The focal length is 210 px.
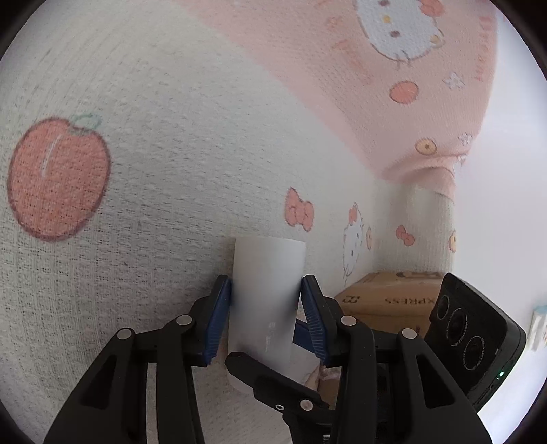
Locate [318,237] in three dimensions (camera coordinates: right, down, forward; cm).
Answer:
(5.4, 1.3, 23.1)

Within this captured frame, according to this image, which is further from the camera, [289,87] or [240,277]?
[289,87]

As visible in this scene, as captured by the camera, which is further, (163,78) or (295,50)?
(295,50)

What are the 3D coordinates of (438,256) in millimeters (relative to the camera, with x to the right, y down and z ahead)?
(412, 75, 389)

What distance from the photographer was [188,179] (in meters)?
0.11

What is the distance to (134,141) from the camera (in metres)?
0.08

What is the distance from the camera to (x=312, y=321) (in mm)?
88

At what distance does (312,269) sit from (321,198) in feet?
0.28

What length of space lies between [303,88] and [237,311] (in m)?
0.25

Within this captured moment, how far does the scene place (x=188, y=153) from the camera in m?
0.11

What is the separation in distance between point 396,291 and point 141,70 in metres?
0.34

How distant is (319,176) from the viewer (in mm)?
241

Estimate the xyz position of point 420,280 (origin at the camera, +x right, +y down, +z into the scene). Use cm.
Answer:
(25.5, 9.3, 28.0)

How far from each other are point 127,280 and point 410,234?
557 mm

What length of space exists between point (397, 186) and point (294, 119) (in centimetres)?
41.2

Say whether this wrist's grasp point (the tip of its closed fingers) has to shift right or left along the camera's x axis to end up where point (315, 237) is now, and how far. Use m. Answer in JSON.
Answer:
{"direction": "right", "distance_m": 0.050}

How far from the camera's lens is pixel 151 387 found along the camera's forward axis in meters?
0.08

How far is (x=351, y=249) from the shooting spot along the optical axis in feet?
1.10

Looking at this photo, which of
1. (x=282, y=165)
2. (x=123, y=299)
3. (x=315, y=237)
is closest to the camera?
(x=123, y=299)

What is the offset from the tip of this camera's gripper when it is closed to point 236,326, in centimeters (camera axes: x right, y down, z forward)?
(-1.9, 2.3, -2.1)

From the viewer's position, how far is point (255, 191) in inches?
5.95

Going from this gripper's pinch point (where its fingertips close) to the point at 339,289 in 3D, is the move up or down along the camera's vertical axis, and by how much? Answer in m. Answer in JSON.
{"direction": "down", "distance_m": 0.059}

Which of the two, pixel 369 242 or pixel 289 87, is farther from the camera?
pixel 369 242

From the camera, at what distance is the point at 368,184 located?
0.45m

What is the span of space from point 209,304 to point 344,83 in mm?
336

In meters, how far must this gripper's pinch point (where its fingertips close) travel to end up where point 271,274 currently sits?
0.03

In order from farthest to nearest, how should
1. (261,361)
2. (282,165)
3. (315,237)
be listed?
(315,237) > (282,165) > (261,361)
